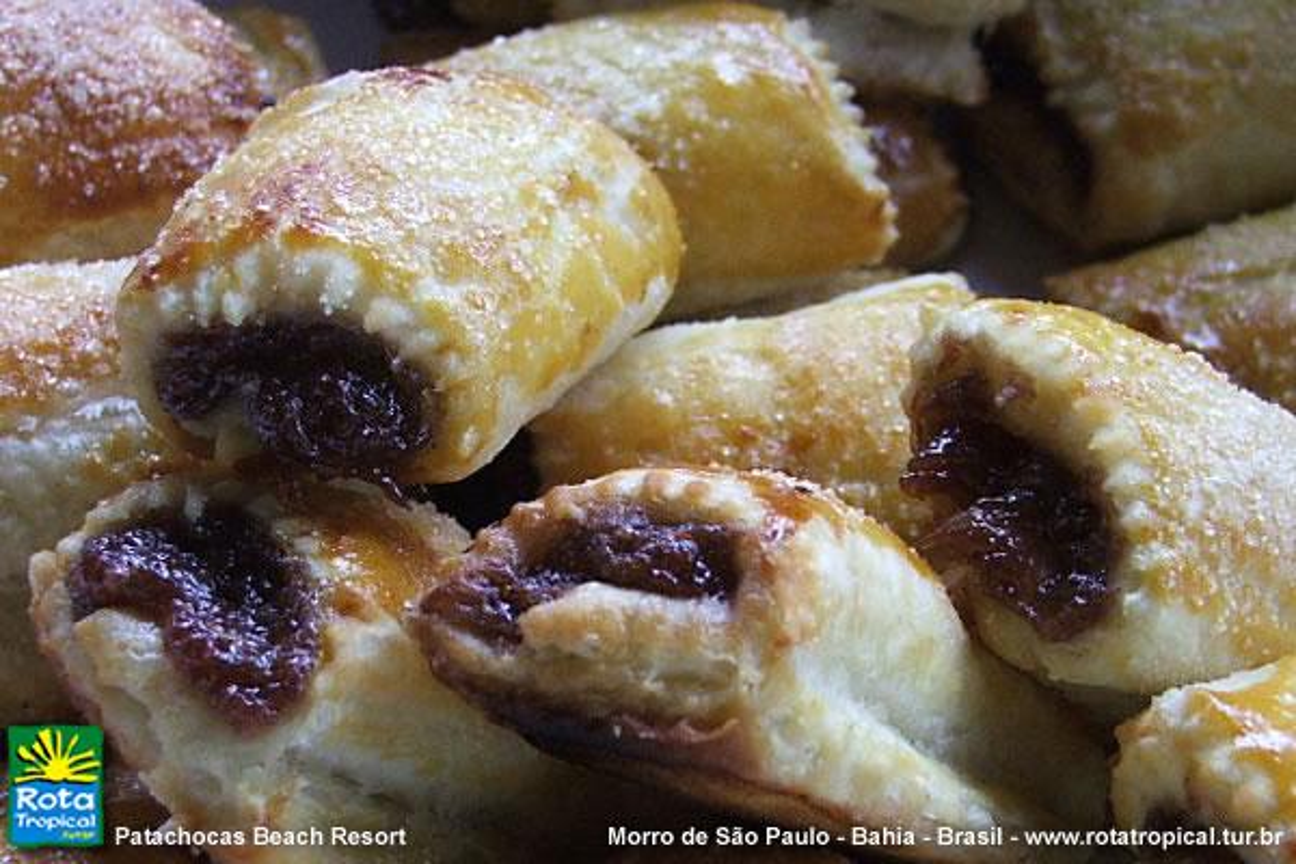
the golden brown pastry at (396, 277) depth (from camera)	10.3 inches.
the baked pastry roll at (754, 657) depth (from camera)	9.2 inches.
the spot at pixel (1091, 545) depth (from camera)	10.5 inches.
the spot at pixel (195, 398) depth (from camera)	10.6 inches.
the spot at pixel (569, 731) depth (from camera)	9.6 inches.
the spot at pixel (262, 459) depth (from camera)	10.7 inches.
